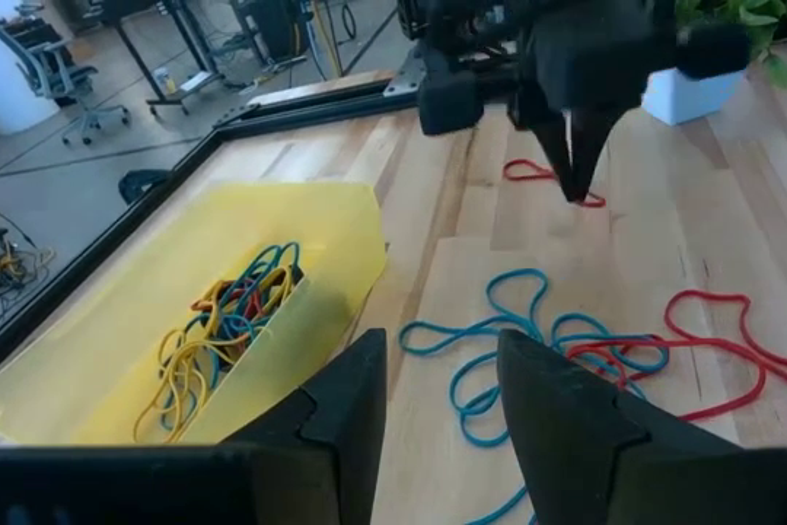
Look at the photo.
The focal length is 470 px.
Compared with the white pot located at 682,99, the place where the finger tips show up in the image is lower.
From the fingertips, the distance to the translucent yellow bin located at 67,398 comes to 35.7 cm.
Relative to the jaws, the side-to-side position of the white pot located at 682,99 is 22.5 cm right.
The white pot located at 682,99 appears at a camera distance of 39.2 cm.
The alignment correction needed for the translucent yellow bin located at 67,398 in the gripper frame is 25.7 cm left and 15.4 cm down.
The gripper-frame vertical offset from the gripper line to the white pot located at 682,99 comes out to 5.3 cm up.
